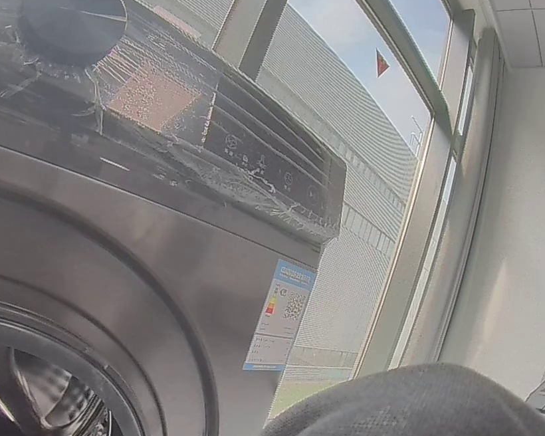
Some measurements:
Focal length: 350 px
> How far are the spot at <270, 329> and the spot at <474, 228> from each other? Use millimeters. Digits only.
2314
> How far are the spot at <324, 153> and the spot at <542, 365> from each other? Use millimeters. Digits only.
2373
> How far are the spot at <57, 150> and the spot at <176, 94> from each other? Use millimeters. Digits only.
84
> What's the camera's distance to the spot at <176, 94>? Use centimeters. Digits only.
22.2
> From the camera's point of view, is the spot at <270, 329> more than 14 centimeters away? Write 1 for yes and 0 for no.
1
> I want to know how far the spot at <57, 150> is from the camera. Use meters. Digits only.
0.173
